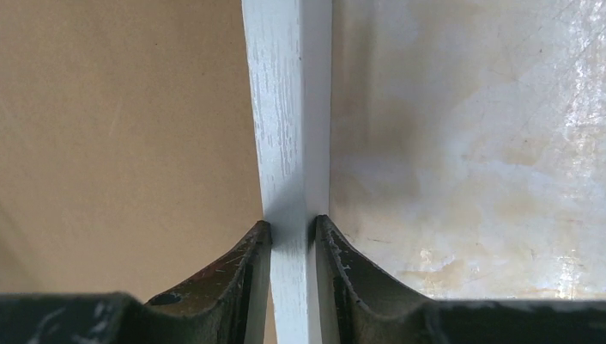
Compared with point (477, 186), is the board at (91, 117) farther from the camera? Yep.
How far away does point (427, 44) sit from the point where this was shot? 11.0 cm.
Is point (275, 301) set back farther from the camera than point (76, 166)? Nope.
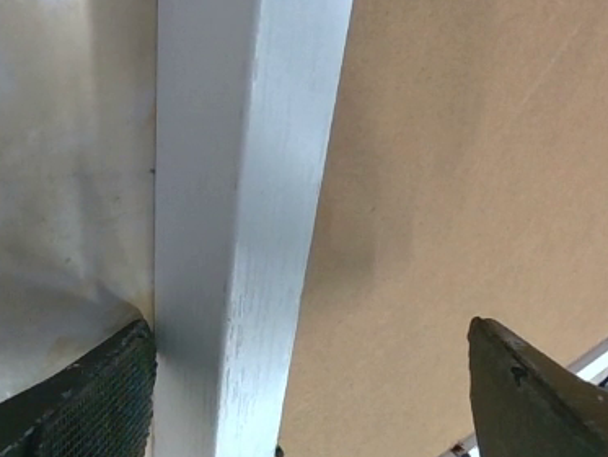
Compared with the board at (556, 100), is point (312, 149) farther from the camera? Nope.
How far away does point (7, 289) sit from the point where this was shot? 12.3 cm.
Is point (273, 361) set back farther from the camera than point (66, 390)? Yep.
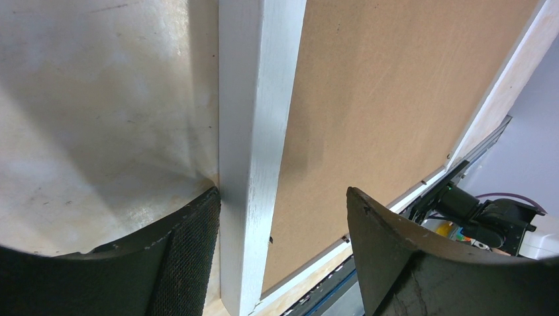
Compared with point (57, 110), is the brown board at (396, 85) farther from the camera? Yep.
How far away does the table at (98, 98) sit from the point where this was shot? 9.2 cm.
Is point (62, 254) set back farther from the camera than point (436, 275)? Yep.
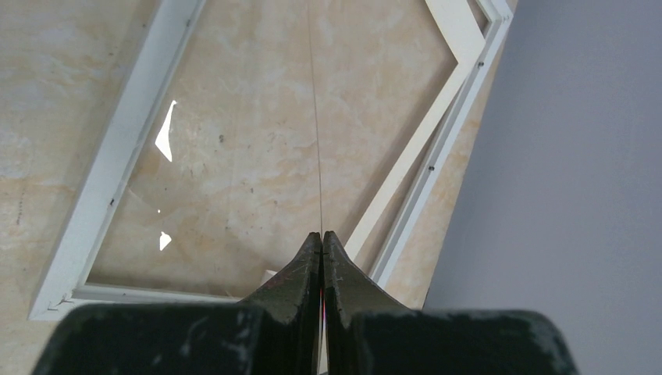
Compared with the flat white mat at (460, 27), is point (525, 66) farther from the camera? Yep.
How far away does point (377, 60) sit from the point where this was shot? 34.8 cm.
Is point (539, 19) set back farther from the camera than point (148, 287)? Yep.
